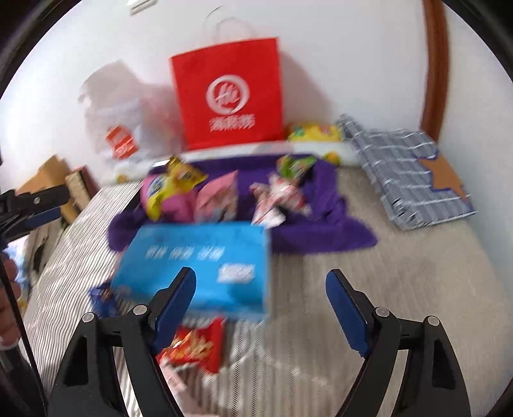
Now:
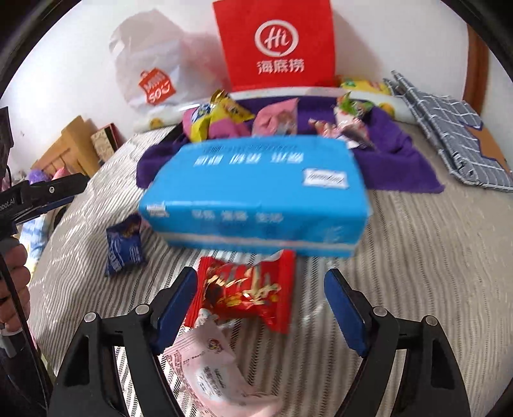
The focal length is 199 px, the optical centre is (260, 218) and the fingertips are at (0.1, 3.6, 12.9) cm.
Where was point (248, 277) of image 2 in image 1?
[189, 338]
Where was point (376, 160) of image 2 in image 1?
[300, 234]
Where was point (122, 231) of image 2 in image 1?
[101, 293]
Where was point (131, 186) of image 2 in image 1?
[104, 247]
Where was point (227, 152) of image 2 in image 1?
[171, 243]
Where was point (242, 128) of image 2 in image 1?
[192, 196]
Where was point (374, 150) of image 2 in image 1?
[304, 218]
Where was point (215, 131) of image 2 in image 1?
[167, 207]
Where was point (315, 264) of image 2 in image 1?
[241, 326]
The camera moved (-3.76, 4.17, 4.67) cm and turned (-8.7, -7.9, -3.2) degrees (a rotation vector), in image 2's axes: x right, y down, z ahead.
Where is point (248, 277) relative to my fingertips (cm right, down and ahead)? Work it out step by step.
Match in image 1: (189, 338)
Lens distortion: too large to triangulate
Depth by eye ≈ 11.0 cm
Right of the camera = (x - centre x) × depth / focal length = (248 - 260) × 11.0 / 199 = -0.7 cm
Down from the camera = (y - centre y) × depth / focal length = (277 - 218) × 11.0 / 199 = 3.3 cm
Offset = (right, down, depth) - fingertips = (-0.7, 3.3, 11.0) - (0.1, 3.6, 12.9) = (-0.8, -0.3, -1.9) cm
Would closing now pinch that exact spot? yes
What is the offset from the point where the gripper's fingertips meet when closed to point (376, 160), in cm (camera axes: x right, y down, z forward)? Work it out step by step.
Match in image 1: (300, 234)
Lens distortion: too large to triangulate
Depth by eye ≈ 15.7 cm
Right of the camera ≈ 10.8 cm
Down from the camera ≈ -5.4 cm
Offset = (right, down, depth) - fingertips = (10.8, -5.4, 15.7) - (0.1, 3.6, 12.9) = (10.7, -9.0, 2.8) cm
Would closing now pinch that exact spot? no
